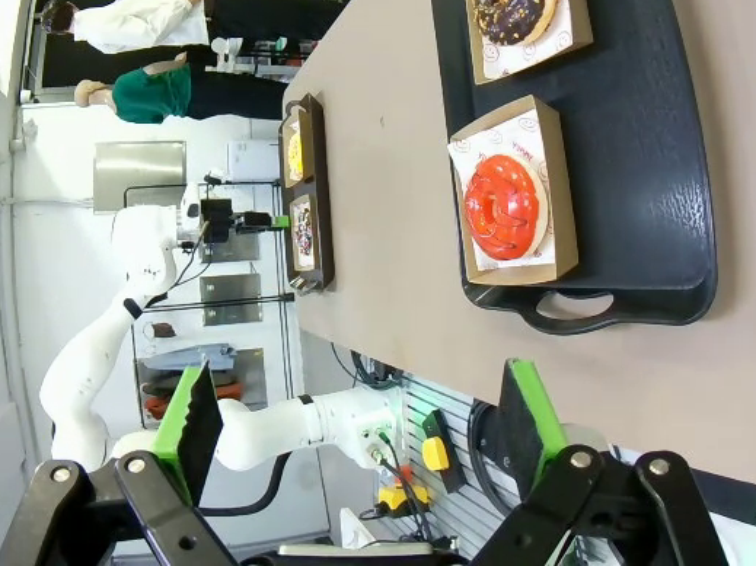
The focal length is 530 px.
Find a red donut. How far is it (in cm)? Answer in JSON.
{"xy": [506, 201], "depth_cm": 41.1}
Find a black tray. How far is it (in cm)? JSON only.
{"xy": [622, 93], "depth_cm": 33.6}
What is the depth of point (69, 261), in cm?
373.8
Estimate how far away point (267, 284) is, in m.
4.200
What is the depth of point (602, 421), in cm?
36.9
